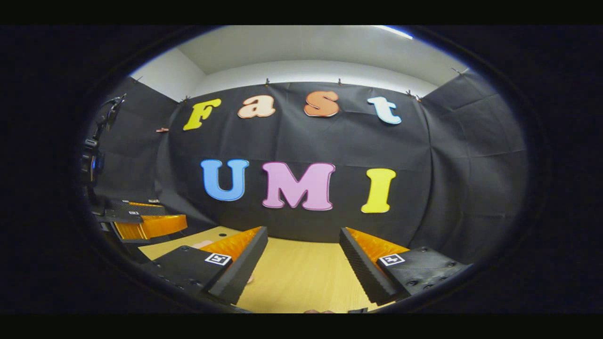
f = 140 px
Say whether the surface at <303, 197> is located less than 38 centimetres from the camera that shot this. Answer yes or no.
No.
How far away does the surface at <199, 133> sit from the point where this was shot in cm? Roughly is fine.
68 centimetres.
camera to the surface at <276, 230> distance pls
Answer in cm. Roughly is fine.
82 centimetres.
